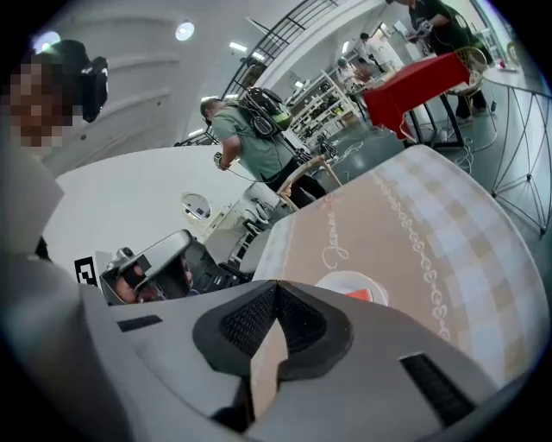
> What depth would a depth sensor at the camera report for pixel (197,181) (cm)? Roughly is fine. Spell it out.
Two hundred thirty-four centimetres
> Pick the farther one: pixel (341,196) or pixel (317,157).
Pixel (317,157)
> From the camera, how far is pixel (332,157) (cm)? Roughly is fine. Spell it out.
Two hundred twenty-four centimetres
